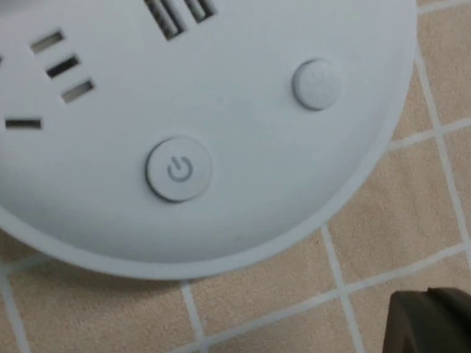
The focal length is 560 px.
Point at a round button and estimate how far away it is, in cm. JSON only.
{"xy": [179, 170], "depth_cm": 13.0}
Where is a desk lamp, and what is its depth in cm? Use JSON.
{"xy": [244, 147], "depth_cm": 13.5}
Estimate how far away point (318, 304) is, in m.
0.175
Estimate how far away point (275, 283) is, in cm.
17.1
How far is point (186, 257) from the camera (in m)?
0.137
